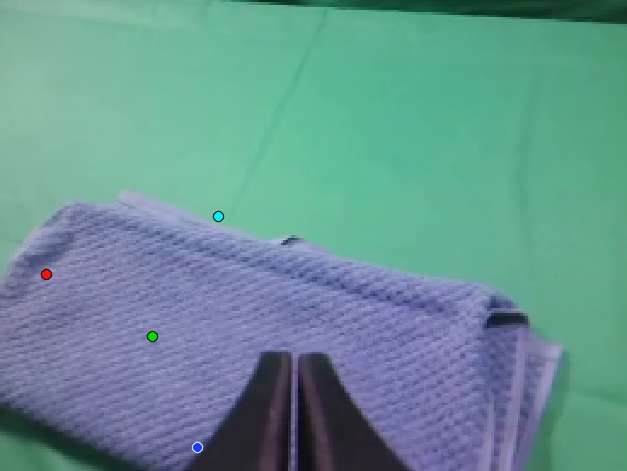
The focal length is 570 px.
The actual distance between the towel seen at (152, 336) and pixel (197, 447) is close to 9.6 cm.
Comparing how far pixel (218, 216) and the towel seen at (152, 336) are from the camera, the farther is pixel (218, 216).
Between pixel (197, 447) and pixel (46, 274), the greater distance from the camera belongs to pixel (46, 274).
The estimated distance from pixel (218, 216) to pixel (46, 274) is 15.1 cm.
